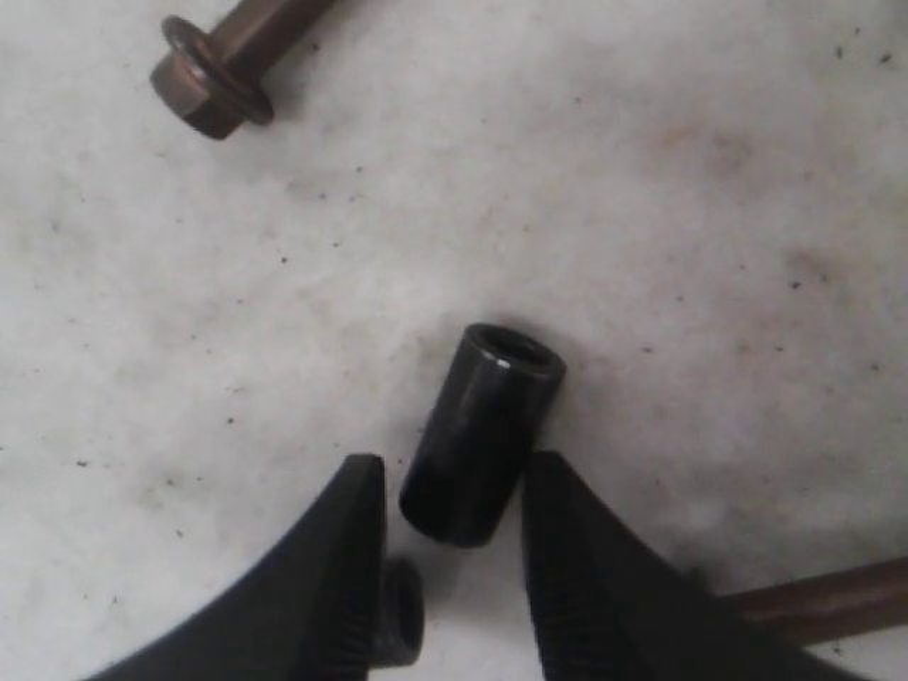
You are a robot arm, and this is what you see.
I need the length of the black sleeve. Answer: Approximately 0.036 m.
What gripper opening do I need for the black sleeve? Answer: Roughly 0.018 m.
